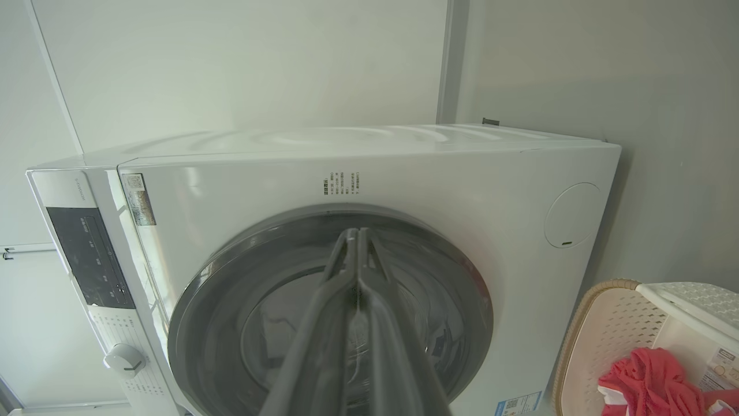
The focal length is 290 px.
Q: What is the distance between the surface at (x=622, y=189) and the surface at (x=532, y=101), measured point to point? A rough figure will do.
A: 314 millimetres
Q: Can you tell how far the surface at (x=622, y=189) is from the camera? A rough figure will do.
A: 470 millimetres
Q: Would you say the surface at (x=532, y=101) sits under 1000 millimetres away from the camera? Yes or no?
A: Yes
Q: Could you estimate how far the surface at (x=524, y=145) is from the camera? A rough figure will do.
A: 449 millimetres
